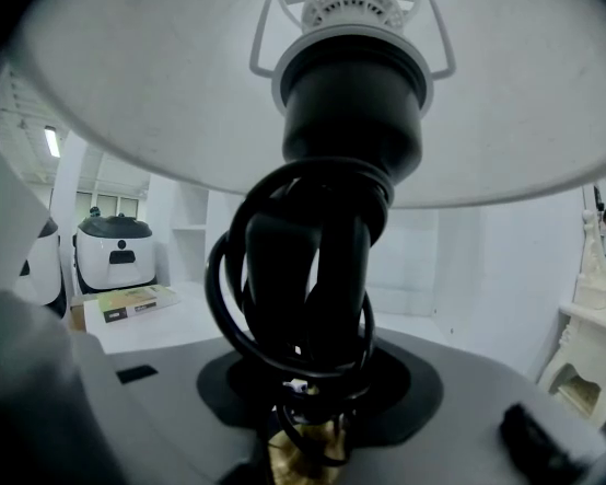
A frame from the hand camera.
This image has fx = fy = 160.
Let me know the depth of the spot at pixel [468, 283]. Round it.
0.25 meters

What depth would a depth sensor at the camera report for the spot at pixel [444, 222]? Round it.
0.39 meters

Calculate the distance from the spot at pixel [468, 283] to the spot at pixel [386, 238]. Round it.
0.29 meters

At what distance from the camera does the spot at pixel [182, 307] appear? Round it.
0.45 meters

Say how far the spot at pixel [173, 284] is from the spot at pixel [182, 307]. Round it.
0.25 meters

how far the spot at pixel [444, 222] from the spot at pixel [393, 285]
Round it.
0.26 meters

